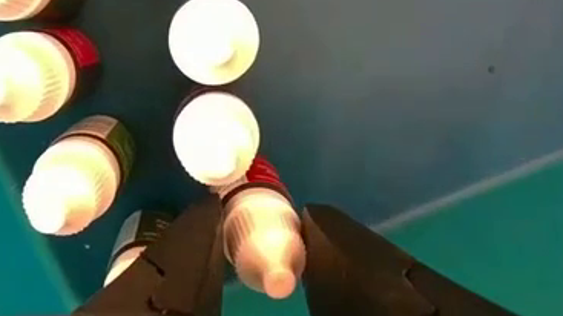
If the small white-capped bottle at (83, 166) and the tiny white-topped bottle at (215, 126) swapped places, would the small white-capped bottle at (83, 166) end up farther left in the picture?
No.
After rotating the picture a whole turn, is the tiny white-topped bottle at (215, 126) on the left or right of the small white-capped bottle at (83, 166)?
Right.
